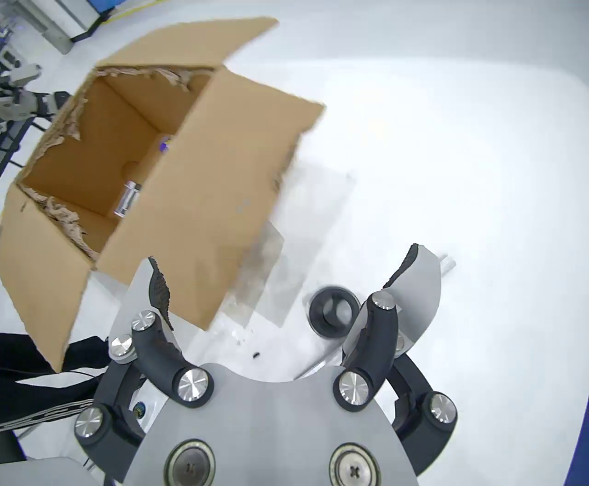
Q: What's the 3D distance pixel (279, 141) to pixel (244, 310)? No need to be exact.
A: 222mm
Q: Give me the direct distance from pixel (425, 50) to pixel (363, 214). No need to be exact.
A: 320mm
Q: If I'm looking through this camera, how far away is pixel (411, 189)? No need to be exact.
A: 285mm
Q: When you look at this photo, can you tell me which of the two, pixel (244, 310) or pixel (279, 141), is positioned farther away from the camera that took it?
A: pixel (244, 310)
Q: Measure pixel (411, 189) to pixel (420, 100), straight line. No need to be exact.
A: 156mm
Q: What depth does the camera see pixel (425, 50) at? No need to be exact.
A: 344mm
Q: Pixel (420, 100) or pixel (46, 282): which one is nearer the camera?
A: pixel (46, 282)
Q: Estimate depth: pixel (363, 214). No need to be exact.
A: 295mm
